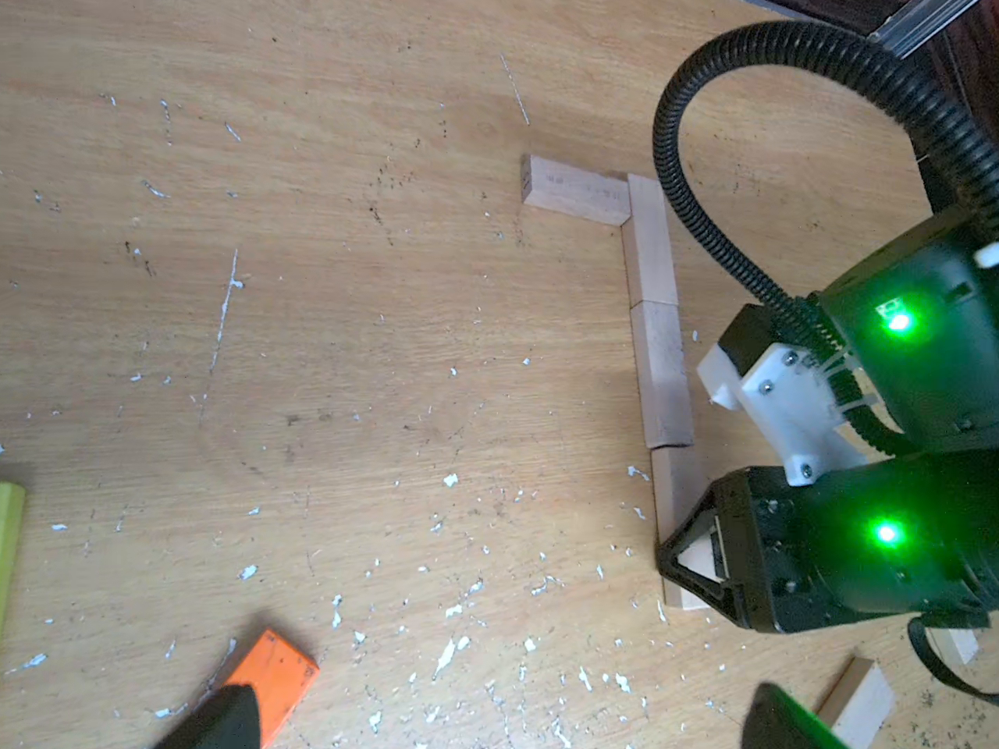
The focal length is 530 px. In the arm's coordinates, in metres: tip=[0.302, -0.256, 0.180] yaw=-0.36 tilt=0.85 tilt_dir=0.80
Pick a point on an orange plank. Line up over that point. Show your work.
Orange plank: pixel (278, 674)
Where the gripper would land: (337, 630)
Gap right in the image ≈ -0.025 m
Gap up in the image ≈ -0.015 m
Image right, in the arm's axes = (cos(yaw), sin(yaw)) = (cos(-0.36), sin(-0.36)) = (0.936, -0.352)
Image up, in the arm's axes = (-sin(yaw), cos(yaw)) = (0.352, 0.936)
Move = gap right × image right + gap up × image up = -0.025 × (0.936, -0.352) + (-0.015) × (0.352, 0.936) = (-0.029, -0.005) m
Target = tip + move = (0.302, -0.256) + (-0.029, -0.005) = (0.273, -0.261) m
Distance to move = √((-0.029)² + (-0.005)²) = 0.029 m
Lined up already (within 0.02 m)? 0.029 ≥ 0.02, so no
